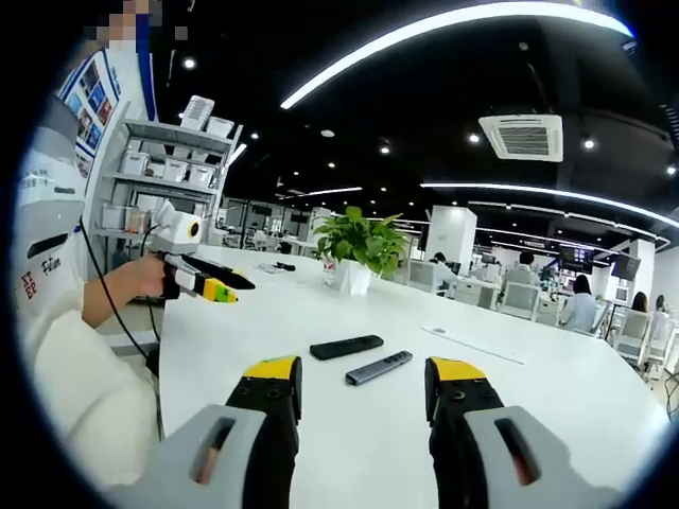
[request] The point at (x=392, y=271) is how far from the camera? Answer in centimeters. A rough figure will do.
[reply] about 85 cm
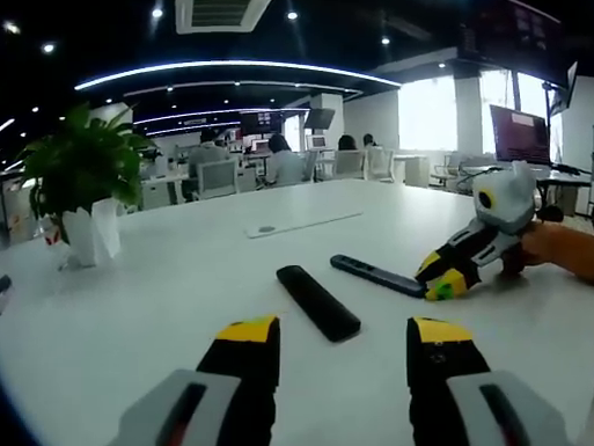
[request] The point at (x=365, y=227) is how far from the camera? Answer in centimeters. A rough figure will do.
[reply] about 51 cm
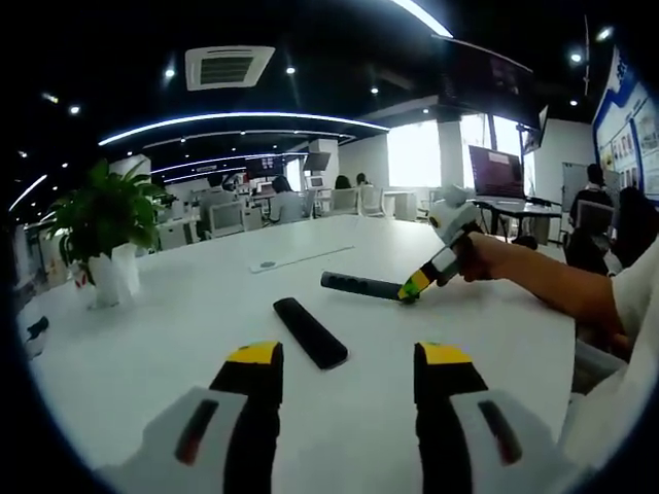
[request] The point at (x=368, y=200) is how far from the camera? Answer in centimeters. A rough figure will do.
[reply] about 331 cm
